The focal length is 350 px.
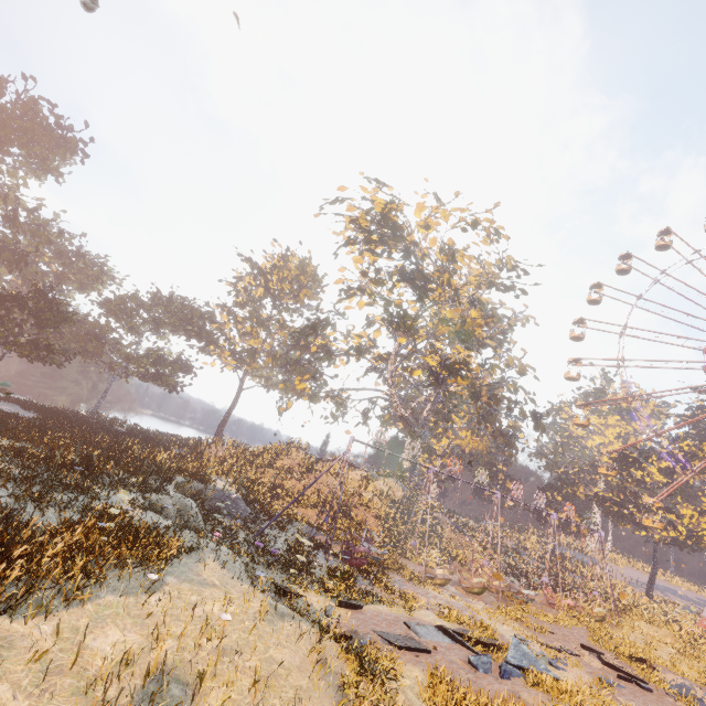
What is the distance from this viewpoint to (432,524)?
1177 inches

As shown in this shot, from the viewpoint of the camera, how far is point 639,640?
23734mm

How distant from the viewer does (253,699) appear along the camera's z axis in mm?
5254

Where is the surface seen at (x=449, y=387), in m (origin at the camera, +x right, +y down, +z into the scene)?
(9.22, 3.32, 33.72)

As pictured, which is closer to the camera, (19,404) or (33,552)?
(33,552)

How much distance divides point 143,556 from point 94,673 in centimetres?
346

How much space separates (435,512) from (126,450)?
85.0ft

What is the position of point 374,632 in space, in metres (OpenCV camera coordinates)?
(0.68, 8.84, 11.16)

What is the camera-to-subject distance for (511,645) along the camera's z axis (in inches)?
509

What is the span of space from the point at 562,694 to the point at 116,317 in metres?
51.5

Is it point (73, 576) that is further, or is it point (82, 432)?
point (82, 432)

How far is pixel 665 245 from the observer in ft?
146

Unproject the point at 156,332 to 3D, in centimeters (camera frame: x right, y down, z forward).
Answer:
(-2622, -272, 4700)

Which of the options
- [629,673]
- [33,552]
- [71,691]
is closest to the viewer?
[71,691]

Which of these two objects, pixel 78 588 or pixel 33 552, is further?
pixel 33 552

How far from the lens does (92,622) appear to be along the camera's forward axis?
568 cm

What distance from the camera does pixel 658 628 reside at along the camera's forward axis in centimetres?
2659

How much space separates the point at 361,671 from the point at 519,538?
65.0 metres

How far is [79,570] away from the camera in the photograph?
6.93 meters

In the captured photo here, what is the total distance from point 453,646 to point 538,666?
301cm

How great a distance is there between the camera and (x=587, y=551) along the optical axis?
64438mm

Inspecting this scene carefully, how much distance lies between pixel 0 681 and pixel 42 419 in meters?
24.7

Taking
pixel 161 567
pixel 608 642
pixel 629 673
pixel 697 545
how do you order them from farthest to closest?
pixel 697 545 → pixel 608 642 → pixel 629 673 → pixel 161 567
